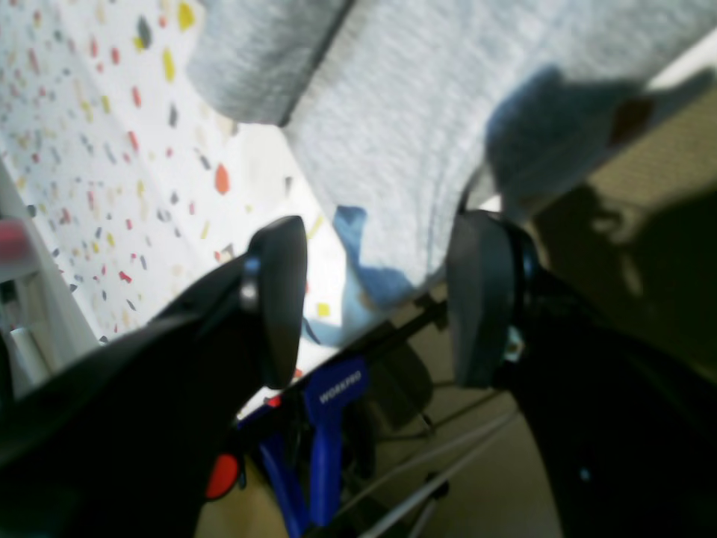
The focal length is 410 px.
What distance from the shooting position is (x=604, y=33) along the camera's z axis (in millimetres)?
80

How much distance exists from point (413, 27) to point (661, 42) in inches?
2.40

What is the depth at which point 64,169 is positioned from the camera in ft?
1.04

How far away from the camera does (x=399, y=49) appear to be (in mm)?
116

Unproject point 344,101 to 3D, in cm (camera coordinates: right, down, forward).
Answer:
(-0.4, -5.4, 13.2)

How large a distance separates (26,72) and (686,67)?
1.302ft

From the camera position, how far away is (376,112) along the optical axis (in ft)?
0.41

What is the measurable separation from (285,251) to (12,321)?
65.2 centimetres

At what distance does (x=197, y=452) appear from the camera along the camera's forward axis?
2.98 inches

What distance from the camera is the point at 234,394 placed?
0.284ft

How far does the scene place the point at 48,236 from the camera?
1.290 ft

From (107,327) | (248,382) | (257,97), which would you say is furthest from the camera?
(107,327)

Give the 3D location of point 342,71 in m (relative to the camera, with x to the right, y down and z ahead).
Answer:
(-0.005, -0.062, 0.130)

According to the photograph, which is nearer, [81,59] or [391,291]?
[391,291]

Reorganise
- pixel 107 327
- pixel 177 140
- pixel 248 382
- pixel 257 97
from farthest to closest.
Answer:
1. pixel 107 327
2. pixel 177 140
3. pixel 257 97
4. pixel 248 382

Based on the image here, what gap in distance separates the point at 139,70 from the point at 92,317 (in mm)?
262

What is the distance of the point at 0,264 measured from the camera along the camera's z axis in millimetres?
428

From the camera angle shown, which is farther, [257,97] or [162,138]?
[162,138]

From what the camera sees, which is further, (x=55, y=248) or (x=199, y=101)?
(x=55, y=248)

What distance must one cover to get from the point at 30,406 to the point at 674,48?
0.12m

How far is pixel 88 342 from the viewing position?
416 mm

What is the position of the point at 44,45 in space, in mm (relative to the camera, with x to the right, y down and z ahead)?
(-200, -143, 273)

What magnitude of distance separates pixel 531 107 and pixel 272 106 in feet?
0.28
